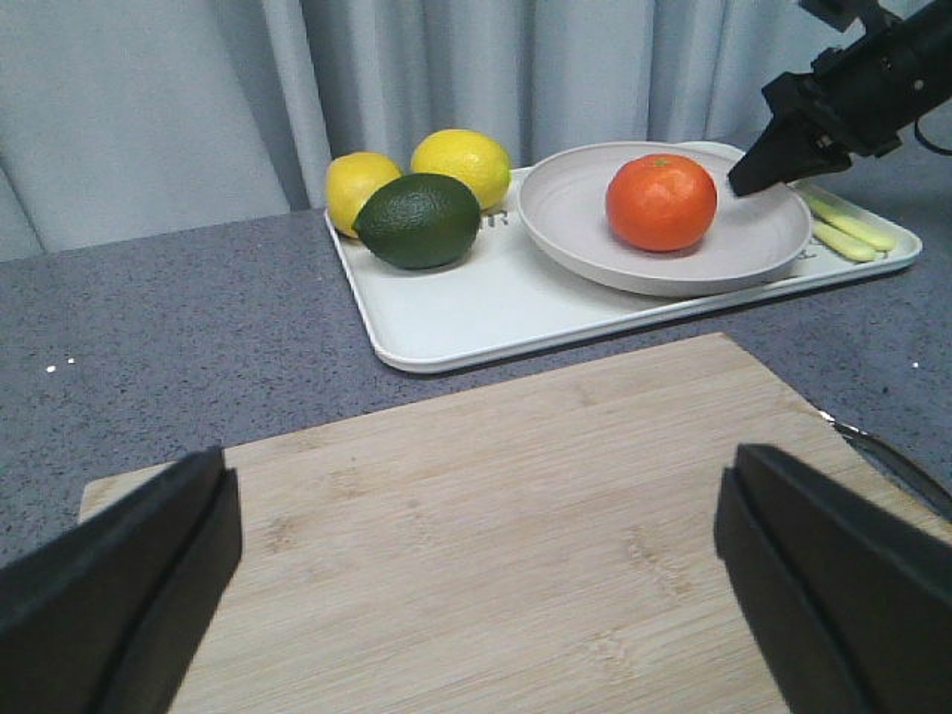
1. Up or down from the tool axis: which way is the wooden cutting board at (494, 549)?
down
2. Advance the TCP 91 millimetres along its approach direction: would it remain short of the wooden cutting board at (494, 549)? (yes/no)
yes
